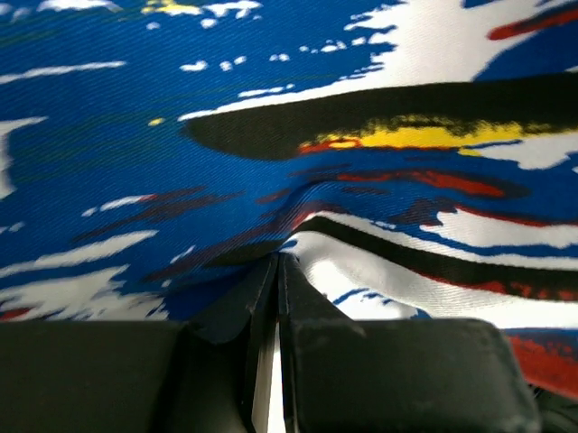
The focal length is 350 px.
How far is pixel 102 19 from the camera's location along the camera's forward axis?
0.090 m

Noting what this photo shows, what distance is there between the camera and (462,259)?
163 mm

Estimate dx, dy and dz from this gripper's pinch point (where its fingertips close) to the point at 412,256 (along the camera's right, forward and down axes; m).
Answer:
(0.060, 0.008, -0.001)

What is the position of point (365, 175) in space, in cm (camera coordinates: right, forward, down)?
(3.0, 14.3, -1.9)

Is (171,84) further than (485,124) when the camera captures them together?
No

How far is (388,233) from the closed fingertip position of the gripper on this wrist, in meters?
0.049

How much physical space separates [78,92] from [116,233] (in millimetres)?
46

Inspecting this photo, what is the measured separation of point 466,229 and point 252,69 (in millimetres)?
117

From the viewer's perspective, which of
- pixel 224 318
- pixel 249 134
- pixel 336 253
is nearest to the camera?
pixel 224 318

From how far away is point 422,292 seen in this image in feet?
0.539

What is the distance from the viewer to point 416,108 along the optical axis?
5.52 inches

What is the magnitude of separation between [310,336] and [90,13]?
9.9 centimetres

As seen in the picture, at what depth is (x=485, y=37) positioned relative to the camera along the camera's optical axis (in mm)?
136

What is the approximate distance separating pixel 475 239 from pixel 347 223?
65mm

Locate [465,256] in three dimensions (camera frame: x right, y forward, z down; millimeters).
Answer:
(81, 163, 16)

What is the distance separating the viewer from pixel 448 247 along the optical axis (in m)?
0.161

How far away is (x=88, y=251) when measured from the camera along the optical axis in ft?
0.386

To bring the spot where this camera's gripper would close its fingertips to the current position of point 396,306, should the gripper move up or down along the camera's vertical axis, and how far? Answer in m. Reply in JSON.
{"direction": "down", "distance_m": 0.023}

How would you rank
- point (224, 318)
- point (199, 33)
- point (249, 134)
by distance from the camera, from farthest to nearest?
point (249, 134) → point (199, 33) → point (224, 318)

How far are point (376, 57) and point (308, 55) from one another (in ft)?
0.089

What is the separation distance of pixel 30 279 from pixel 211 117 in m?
0.079

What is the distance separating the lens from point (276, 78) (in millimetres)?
120

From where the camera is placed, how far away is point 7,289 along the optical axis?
0.111m

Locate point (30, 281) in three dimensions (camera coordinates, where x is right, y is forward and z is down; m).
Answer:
(-0.085, 0.113, 0.020)

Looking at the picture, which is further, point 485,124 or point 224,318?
point 485,124

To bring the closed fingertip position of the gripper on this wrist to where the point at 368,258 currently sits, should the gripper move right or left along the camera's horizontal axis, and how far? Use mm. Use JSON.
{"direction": "right", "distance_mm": 39}

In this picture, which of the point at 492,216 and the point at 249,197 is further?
the point at 492,216
